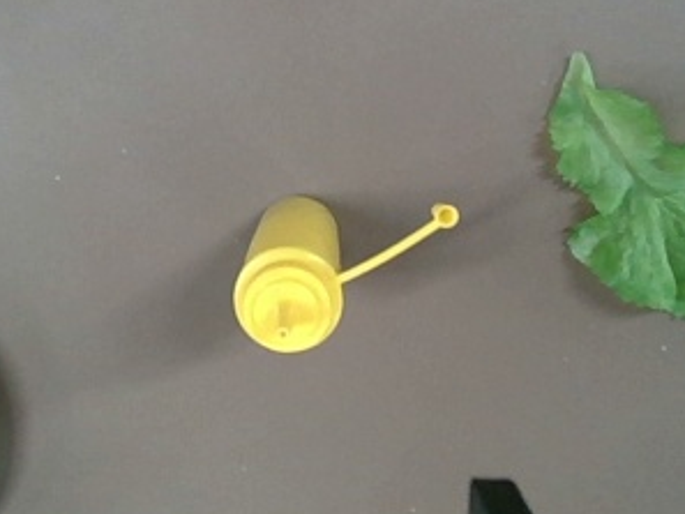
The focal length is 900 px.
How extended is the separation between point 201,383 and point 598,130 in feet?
0.904

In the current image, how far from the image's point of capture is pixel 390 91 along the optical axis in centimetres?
50.8

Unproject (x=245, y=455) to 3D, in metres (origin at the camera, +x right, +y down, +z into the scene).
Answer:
(-0.060, 0.121, 0.558)

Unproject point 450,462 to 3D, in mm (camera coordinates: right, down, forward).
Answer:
(65, 124, 563)

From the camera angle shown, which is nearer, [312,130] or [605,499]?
[312,130]

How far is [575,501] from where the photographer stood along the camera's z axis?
571 millimetres

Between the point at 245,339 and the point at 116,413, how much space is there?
0.306 feet

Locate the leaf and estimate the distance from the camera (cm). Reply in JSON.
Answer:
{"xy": [674, 206], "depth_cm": 52.1}

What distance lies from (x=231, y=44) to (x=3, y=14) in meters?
0.133

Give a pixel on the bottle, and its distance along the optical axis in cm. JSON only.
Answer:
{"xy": [291, 270], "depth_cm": 38.1}

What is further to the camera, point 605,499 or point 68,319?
point 605,499

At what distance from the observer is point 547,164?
0.522 m

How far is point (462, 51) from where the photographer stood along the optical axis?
1.655ft

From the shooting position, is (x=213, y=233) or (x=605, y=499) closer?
(x=213, y=233)

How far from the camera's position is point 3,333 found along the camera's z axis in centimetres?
53.5

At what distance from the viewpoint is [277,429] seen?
555 millimetres

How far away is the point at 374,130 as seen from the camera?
1.684ft

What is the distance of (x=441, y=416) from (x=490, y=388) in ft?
0.110

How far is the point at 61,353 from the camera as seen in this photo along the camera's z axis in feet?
1.770
